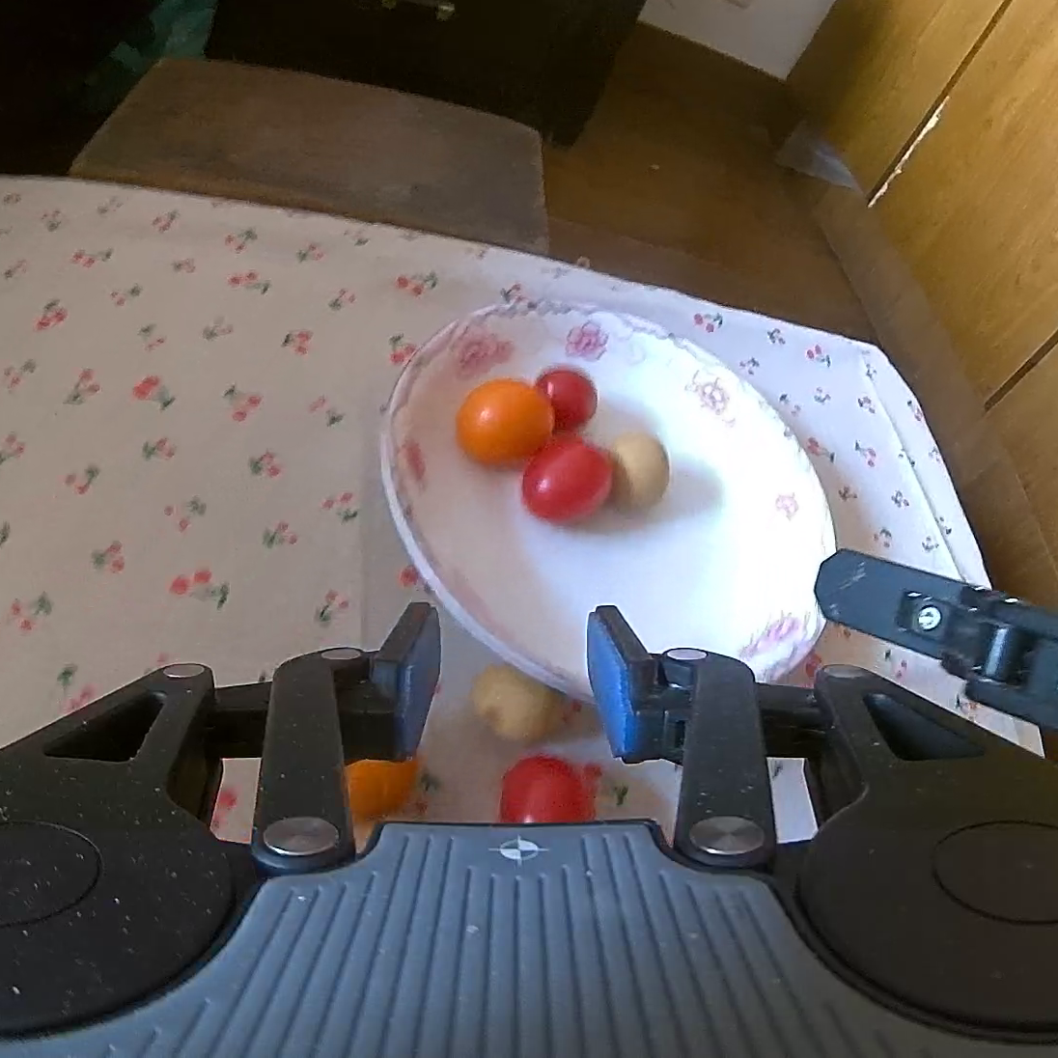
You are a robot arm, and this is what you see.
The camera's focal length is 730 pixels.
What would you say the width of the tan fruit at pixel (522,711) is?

Approximately 29 millimeters.

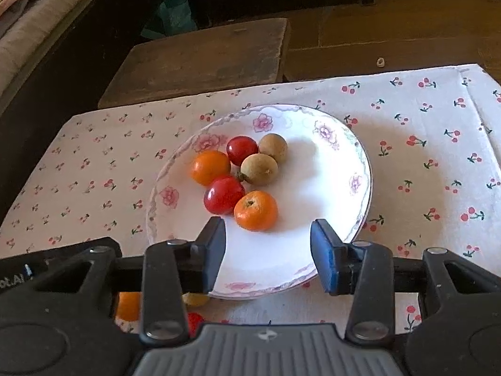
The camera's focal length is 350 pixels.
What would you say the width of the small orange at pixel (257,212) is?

Approximately 34 millimeters.

